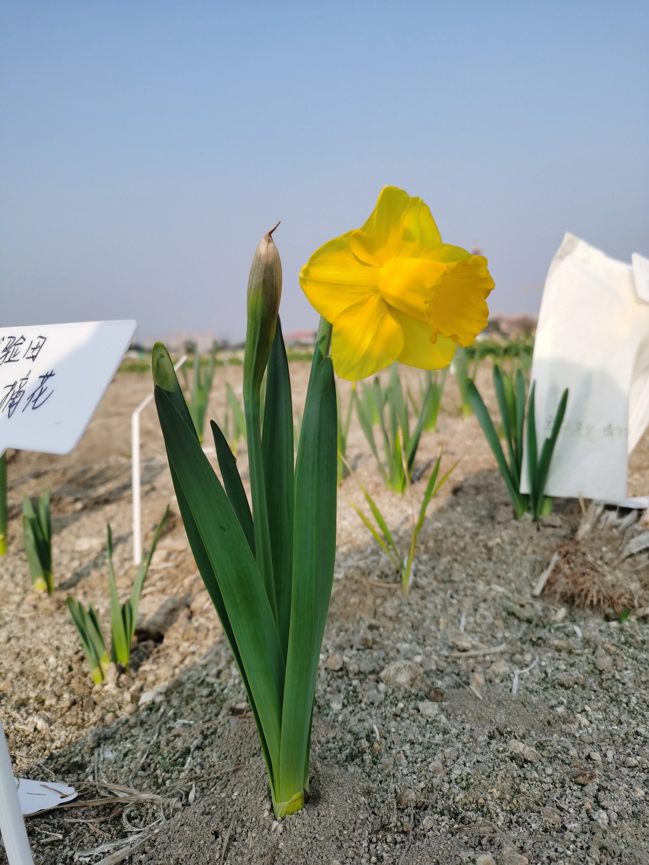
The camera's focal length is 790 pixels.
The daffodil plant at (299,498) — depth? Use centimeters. 36.0 cm or so.
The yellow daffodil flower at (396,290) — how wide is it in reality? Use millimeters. 83 mm
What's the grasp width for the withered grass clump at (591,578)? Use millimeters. Around 74 mm across.
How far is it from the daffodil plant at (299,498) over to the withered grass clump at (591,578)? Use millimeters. Roughly 366 mm in a straight line.
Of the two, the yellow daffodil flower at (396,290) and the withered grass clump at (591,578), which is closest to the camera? Looks like the yellow daffodil flower.
